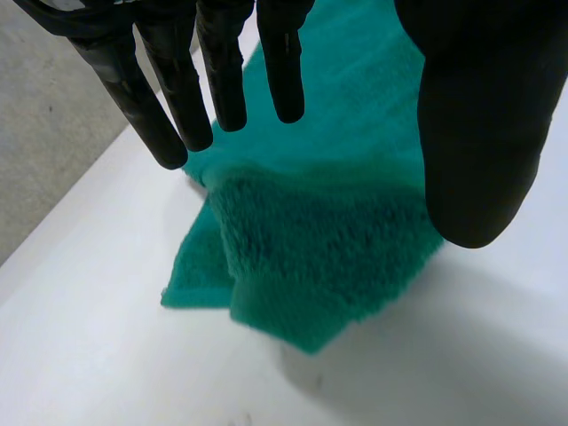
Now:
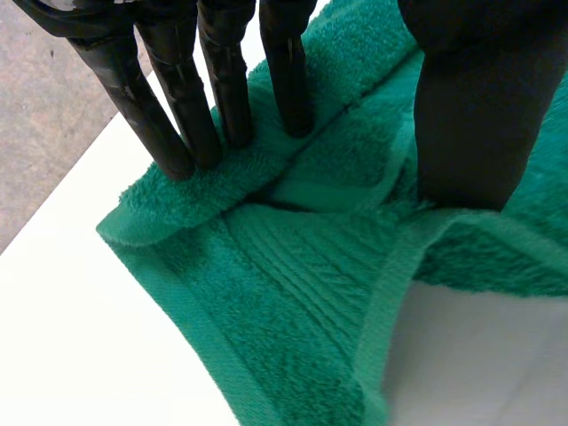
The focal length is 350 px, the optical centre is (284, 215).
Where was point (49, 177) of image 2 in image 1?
[41, 207]
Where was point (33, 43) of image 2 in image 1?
[36, 102]
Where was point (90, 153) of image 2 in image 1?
[77, 187]
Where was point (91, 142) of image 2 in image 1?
[78, 178]
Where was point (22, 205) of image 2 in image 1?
[17, 231]
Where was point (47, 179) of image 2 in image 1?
[39, 209]
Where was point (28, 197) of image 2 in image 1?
[22, 224]
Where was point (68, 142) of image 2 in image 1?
[59, 179]
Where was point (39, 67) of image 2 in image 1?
[39, 120]
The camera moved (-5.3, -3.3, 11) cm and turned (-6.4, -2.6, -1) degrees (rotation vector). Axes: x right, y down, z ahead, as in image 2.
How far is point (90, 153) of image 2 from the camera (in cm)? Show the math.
Same point in image 1: (77, 187)
Lens distortion: small
Without the rotation = (77, 187) rotated by (6.4, 2.6, 1) degrees = (96, 145)
Shift in y = 145 − 153 = -8 px, too small to triangulate
Estimated depth ≈ 47.6 cm
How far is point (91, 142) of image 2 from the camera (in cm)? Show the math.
Same point in image 1: (78, 178)
Lens distortion: small
Without the rotation = (78, 178) rotated by (6.4, 2.6, 1) degrees = (96, 136)
Shift in y = 136 − 142 = -6 px, too small to triangulate
Estimated depth ≈ 49.5 cm
